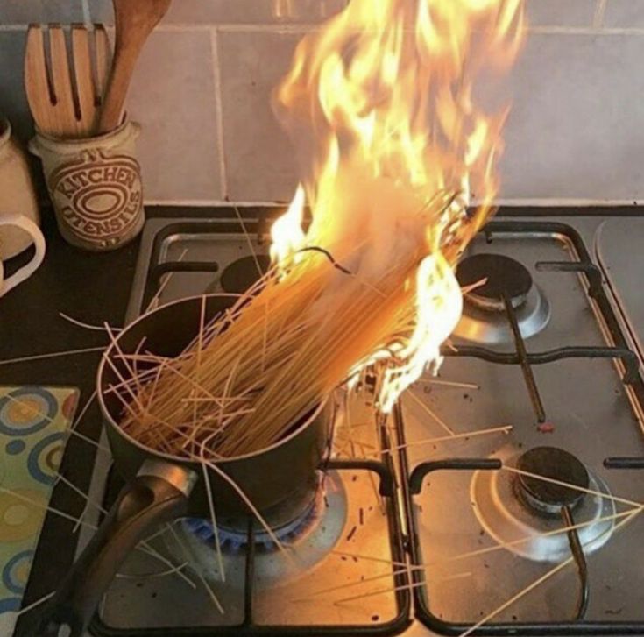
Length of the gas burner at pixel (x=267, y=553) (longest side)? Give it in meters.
0.115 m.

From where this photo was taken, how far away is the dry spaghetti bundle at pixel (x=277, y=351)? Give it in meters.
0.971 m.

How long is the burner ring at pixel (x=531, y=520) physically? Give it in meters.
0.100 m.

